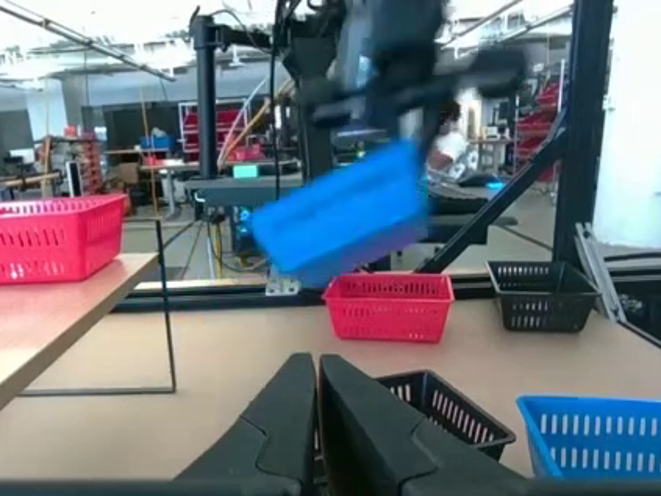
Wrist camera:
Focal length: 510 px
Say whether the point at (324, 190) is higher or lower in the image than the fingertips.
The point at (324, 190) is higher in the image.

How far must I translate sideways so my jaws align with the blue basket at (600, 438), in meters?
From here, 0.234 m right.

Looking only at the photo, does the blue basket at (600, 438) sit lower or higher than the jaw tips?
In the photo, the blue basket at (600, 438) appears lower than the jaw tips.

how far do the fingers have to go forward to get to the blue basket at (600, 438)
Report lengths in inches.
That'd be 8.5 in.

